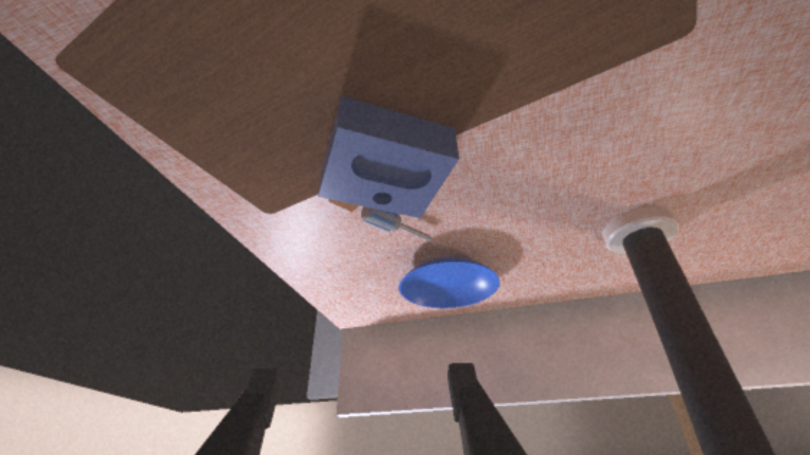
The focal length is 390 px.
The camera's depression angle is 36°.
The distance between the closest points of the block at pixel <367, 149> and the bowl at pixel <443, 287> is 129mm.
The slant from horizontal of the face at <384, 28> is 0°.
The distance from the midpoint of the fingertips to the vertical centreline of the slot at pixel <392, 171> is 133mm.
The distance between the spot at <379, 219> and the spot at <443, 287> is 246mm.
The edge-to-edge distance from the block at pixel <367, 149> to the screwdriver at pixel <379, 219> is 34mm.
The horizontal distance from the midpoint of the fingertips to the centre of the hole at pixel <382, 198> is 174mm.
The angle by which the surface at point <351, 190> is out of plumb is 90°.
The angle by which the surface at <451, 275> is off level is 0°.
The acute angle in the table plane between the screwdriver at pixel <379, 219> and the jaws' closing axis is 36°.
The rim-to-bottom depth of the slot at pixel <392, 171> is 10mm.
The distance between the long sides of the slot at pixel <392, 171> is 39mm.
